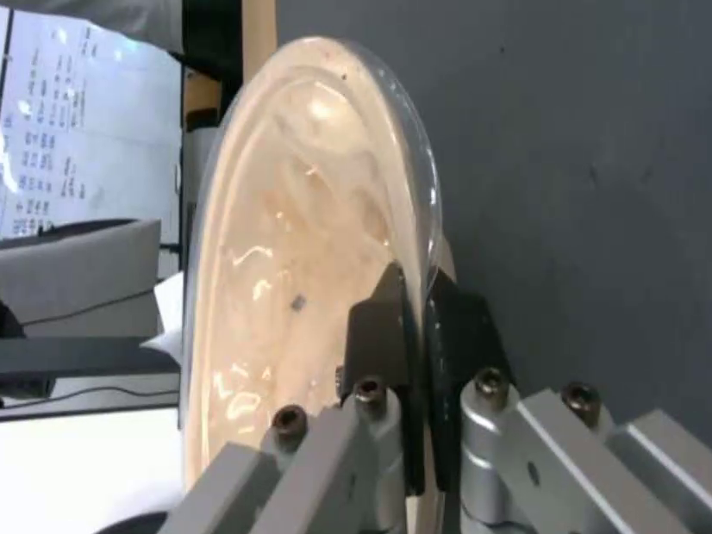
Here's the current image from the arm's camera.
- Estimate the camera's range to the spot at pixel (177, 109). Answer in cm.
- ~279.7 cm.
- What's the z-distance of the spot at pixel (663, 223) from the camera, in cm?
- ~11.0 cm.
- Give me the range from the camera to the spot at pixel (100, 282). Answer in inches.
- ~60.7 in.
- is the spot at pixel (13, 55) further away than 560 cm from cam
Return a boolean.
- False
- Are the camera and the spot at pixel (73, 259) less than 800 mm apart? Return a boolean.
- False
